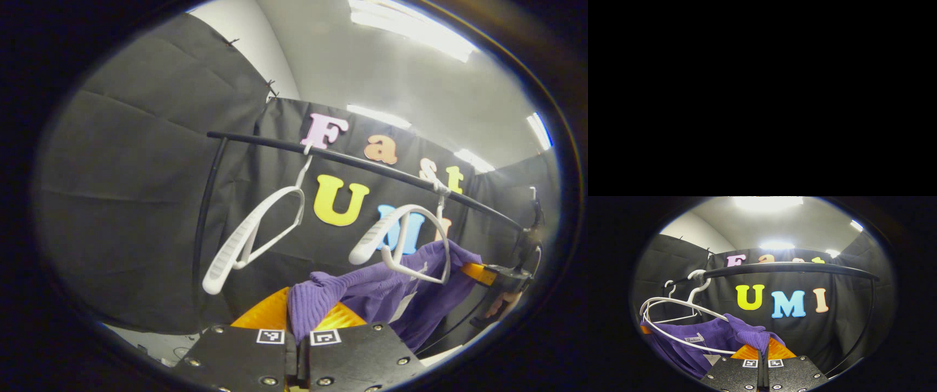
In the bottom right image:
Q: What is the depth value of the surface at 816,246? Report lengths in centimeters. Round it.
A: 223
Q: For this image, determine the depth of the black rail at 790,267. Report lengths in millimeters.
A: 136
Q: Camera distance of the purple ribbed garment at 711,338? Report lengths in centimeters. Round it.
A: 14
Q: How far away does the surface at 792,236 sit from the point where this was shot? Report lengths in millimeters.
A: 2040
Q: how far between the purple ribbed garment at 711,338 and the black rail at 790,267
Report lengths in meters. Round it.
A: 0.22
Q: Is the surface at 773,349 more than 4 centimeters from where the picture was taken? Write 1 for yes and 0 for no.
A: 1
